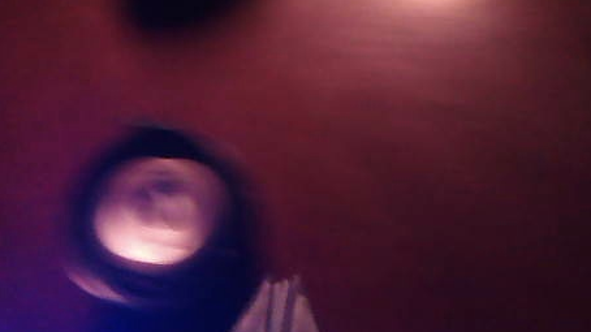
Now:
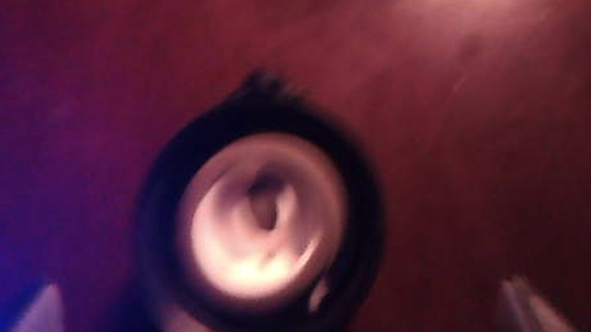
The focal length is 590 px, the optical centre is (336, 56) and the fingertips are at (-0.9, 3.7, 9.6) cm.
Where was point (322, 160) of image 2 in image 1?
[196, 169]
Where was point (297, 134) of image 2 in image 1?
[174, 154]
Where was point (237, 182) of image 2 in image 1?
[139, 193]
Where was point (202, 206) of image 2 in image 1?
[114, 213]
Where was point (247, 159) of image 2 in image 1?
[142, 178]
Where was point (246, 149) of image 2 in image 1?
[139, 172]
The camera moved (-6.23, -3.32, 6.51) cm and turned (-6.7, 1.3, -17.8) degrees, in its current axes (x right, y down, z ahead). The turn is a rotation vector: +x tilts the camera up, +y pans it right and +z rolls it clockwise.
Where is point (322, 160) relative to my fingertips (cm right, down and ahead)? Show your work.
Same point in image 1: (196, 169)
Lens distortion: small
Corrected for the turn = (196, 169) rotated by (6.7, -1.3, 17.8) degrees = (166, 51)
Shift in x = 166 - 322 = -156 px
Pixels from centre = 166 - 336 = -170 px
Depth = (focal length · move right - pixels from centre · move ahead) / shift = (590 · (-6.23) - (-170) · 6.51) / (-156) = (-3675.7 - (-1106.7)) / (-156) = -2569 / (-156) = 16.5 cm
Right of the camera = (x - centre x) · depth / focal length = (322 - 336) · 16.5 / 590 = -0.4 cm
Down from the camera = (y - centre y) · depth / focal length = (160 - 56) · 16.5 / 590 = 2.9 cm
From the fingertips = (right, down, depth) - fingertips = (-0.4, 2.9, 16.5) - (-0.9, 3.7, 9.6) = (0.5, -0.8, 6.9) cm
Between the fingers? no
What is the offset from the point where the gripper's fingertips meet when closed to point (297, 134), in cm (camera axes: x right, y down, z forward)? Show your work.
Same point in image 1: (174, 154)
Lens distortion: small
Corrected for the turn = (174, 154) rotated by (6.7, -1.3, 17.8) degrees = (149, 30)
Shift in x = 149 - 297 = -148 px
Pixels from centre = 149 - 336 = -187 px
Depth = (focal length · move right - pixels from centre · move ahead) / shift = (590 · (-6.23) - (-187) · 6.51) / (-148) = (-3675.7 - (-1217.37)) / (-148) = -2458.33 / (-148) = 16.6 cm
Right of the camera = (x - centre x) · depth / focal length = (297 - 336) · 16.6 / 590 = -1.1 cm
Down from the camera = (y - centre y) · depth / focal length = (134 - 56) · 16.6 / 590 = 2.2 cm
From the fingertips = (right, down, depth) - fingertips = (-1.1, 2.2, 16.6) - (-0.9, 3.7, 9.6) = (-0.2, -1.5, 7.0) cm
Between the fingers? no
